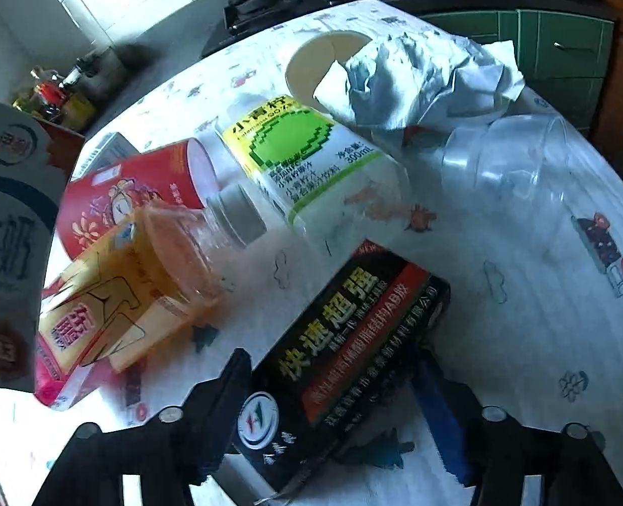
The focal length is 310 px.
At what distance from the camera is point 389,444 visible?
4.13 inches

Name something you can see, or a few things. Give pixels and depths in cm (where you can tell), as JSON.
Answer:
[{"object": "patterned tablecloth", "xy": [556, 312], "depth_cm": 10.5}, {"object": "orange pack", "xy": [119, 297], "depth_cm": 11.9}, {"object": "green-labelled bottle", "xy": [310, 161], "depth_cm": 13.6}, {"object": "black glue box", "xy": [355, 337], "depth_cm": 11.1}, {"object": "clear plastic cup", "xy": [506, 161]}]

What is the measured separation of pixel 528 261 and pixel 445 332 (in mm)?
56

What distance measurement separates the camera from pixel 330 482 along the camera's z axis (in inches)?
4.07

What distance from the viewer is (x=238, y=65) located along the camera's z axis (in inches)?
14.59

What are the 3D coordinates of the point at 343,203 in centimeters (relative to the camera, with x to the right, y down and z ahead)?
(1.3, -2.0, 12.4)

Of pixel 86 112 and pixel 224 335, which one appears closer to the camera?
pixel 224 335

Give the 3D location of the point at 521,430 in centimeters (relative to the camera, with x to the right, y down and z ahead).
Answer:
(5.7, 4.8, 6.0)

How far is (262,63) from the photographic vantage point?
345mm

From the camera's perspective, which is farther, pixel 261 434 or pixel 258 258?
pixel 258 258

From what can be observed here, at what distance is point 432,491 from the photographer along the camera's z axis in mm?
88

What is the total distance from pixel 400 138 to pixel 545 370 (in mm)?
145

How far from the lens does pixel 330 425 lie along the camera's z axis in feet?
0.321

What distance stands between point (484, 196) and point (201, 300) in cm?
15.5

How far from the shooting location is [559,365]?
0.308 ft

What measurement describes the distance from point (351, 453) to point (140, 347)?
0.112m

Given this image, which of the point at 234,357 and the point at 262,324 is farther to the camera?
the point at 262,324

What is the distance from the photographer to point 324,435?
96 mm
